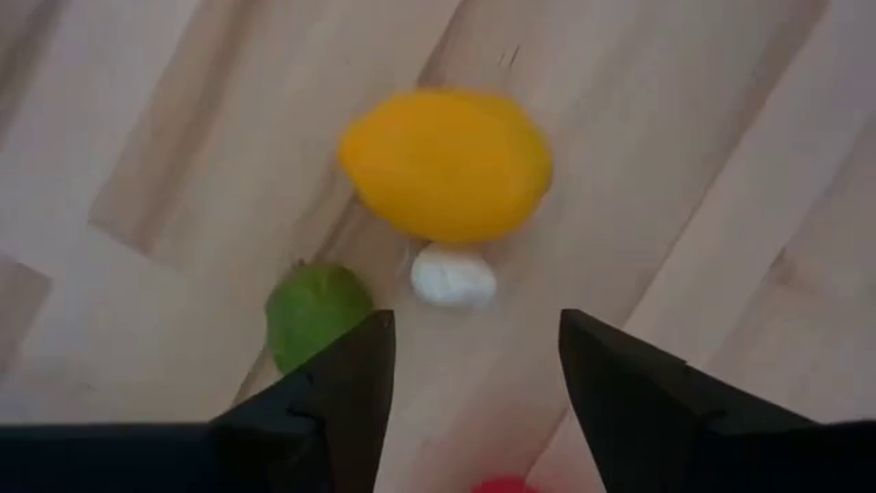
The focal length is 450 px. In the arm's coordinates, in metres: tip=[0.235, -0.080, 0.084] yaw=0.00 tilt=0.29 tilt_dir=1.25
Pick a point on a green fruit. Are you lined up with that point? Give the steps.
Green fruit: at (318, 314)
Spot straight below the gripper: (446, 280)
Offset right in the picture ≈ -0.051 m
Offset up in the picture ≈ -0.009 m
Picture right, in the arm's axes = (cos(yaw), sin(yaw)) = (cos(0.00), sin(0.00)) = (1.000, 0.000)
Picture up, in the arm's axes = (-sin(yaw), cos(yaw)) = (0.000, 1.000)
Move = offset right · picture right + offset up · picture up = -0.051 · (1.000, 0.000) + (-0.009) · (0.000, 1.000) = (-0.051, -0.009) m
New position = tip + move = (0.235, -0.080) + (-0.051, -0.009) = (0.184, -0.089) m
Length of the move = √((-0.051)² + (-0.009)²) = 0.052 m
Lined up (within 0.02 m)? 0.052 ≥ 0.02, so no
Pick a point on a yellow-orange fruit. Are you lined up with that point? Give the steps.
Yellow-orange fruit: at (445, 163)
Spot straight below the gripper: (446, 280)
Offset right in the picture ≈ -0.004 m
Offset up in the picture ≈ 0.046 m
Picture right, in the arm's axes = (cos(yaw), sin(yaw)) = (cos(0.00), sin(0.00)) = (1.000, 0.000)
Picture up, in the arm's axes = (-sin(yaw), cos(yaw)) = (0.000, 1.000)
Move = offset right · picture right + offset up · picture up = -0.004 · (1.000, 0.000) + 0.046 · (0.000, 1.000) = (-0.004, 0.046) m
New position = tip + move = (0.235, -0.080) + (-0.004, 0.046) = (0.231, -0.034) m
Length of the move = √((-0.004)² + 0.046²) = 0.046 m
Lined up (within 0.02 m)? 0.046 ≥ 0.02, so no
